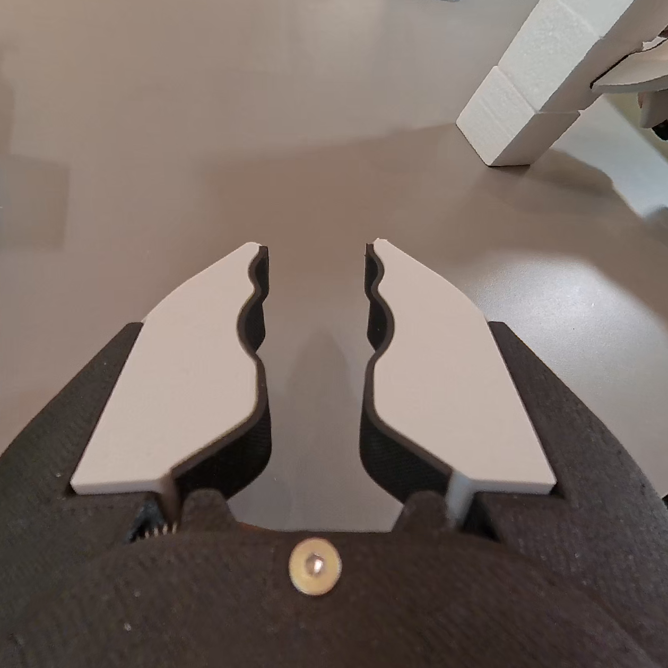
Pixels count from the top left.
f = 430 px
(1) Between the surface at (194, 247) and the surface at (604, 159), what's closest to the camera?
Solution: the surface at (194, 247)
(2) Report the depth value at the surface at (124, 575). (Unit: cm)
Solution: 5.3 centimeters
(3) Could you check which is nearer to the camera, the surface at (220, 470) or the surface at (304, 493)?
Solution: the surface at (220, 470)
